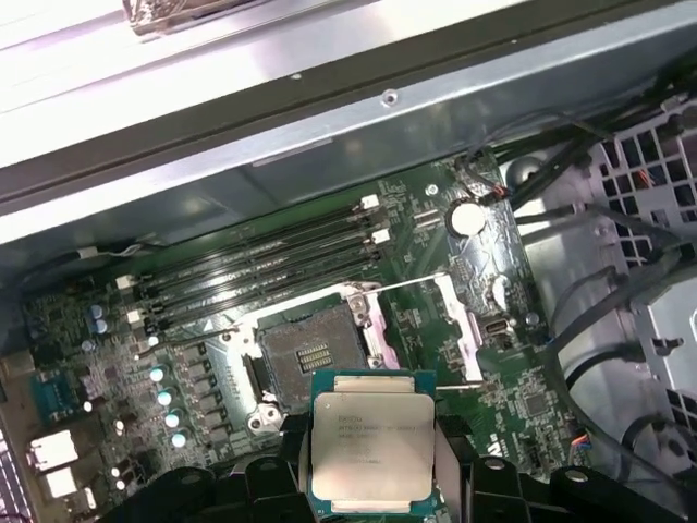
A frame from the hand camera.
The segment joining the spot at pixel x=272, y=463 and the cpu at x=370, y=451 has a length of forty-six millimetres.
In terms of distance to the camera, between the spot at pixel x=600, y=181 and the spot at pixel x=517, y=55 the larger belongs to the spot at pixel x=600, y=181.
From the spot at pixel x=600, y=181 to the spot at pixel x=517, y=55 it is one hundred ninety-five millimetres.
The photo places the spot at pixel x=3, y=198 at a depth of one hundred eleven millimetres.
